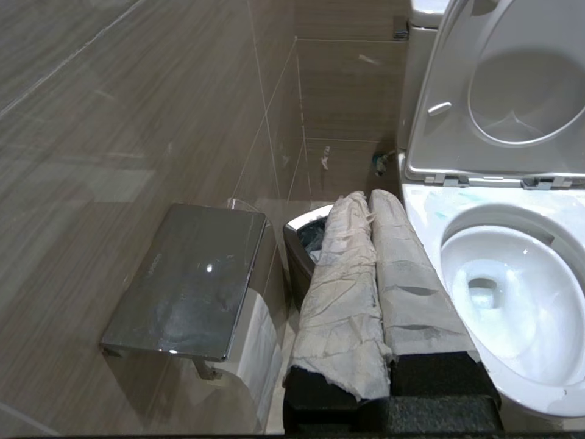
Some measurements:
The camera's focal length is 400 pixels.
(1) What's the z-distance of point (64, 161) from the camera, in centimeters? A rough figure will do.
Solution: 28 centimeters
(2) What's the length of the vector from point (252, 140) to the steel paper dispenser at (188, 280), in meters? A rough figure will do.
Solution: 0.40 meters
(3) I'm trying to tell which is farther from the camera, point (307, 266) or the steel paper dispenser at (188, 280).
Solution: Point (307, 266)
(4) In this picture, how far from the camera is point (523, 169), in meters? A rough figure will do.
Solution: 0.79 meters
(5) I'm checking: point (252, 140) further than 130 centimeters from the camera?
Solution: No
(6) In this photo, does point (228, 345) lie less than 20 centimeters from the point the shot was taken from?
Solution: No
